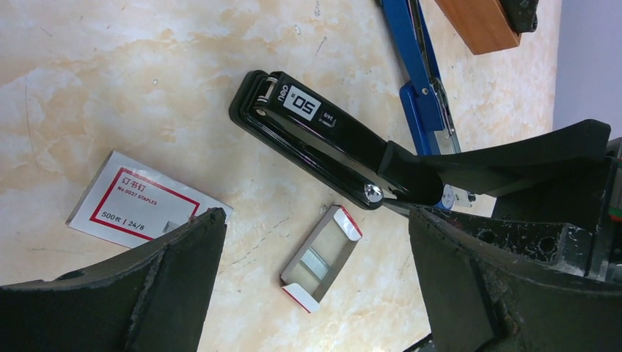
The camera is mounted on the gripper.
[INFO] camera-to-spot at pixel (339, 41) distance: 0.240 meters
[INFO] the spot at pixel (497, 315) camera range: 0.077 meters
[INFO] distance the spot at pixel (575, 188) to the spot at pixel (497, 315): 0.122 meters
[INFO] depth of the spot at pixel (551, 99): 0.592 meters
